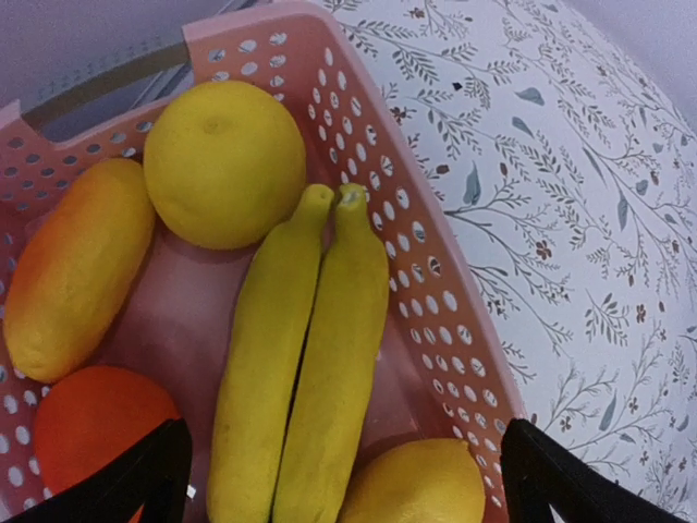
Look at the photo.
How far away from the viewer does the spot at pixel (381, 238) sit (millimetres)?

The camera is 177 mm from the spot at pixel (381, 238).

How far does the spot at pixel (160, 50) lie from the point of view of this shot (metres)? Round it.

About 0.12 m from the camera.

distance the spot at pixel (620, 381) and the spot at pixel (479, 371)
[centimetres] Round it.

Around 20 cm.

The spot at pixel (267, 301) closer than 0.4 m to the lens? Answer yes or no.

Yes

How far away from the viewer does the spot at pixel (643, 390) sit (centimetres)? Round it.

About 24 cm.

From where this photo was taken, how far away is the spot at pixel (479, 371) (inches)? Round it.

Somewhere near 5 in.

